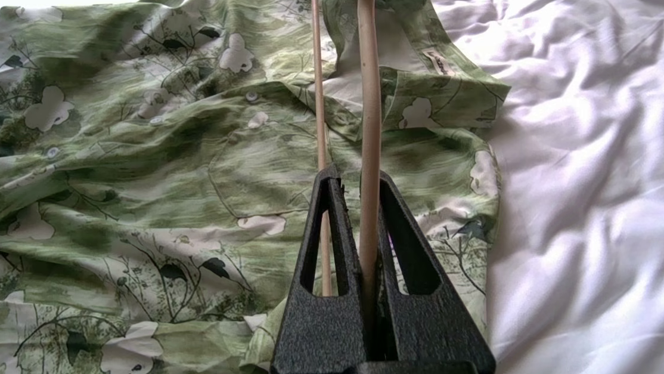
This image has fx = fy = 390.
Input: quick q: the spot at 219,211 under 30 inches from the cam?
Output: Yes
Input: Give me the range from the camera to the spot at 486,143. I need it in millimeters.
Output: 346 millimeters
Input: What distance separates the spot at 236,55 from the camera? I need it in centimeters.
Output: 43.1 centimeters
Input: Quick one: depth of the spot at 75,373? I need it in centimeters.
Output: 27.2 centimeters
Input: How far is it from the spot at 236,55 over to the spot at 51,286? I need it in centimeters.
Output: 29.1 centimeters
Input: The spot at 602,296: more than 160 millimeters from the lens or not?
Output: Yes
